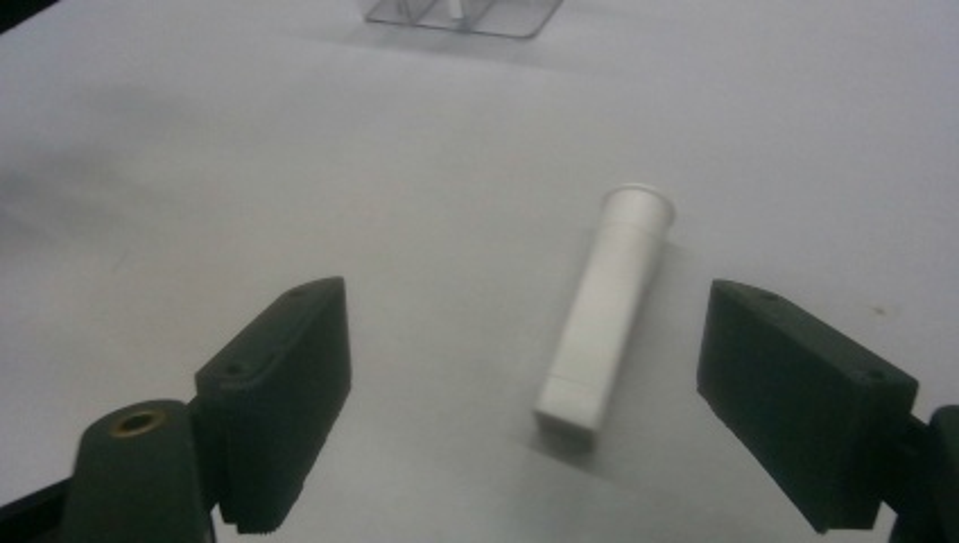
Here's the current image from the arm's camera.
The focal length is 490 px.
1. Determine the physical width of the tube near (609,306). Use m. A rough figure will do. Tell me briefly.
The breadth of the tube near (609,306) is about 0.02 m.
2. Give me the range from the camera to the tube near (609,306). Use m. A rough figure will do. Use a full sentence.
By my estimate, the tube near (609,306) is 0.15 m from the camera.
